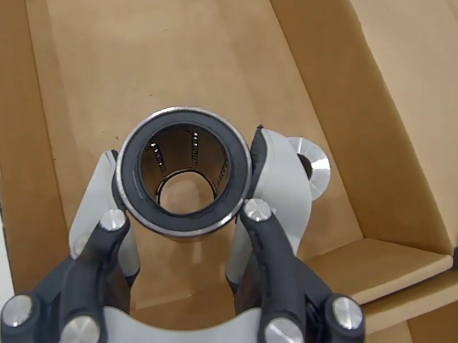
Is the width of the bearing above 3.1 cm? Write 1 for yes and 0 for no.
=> 1
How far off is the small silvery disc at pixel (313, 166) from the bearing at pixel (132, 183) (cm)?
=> 10.1 cm.
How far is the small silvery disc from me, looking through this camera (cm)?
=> 14.8 cm.
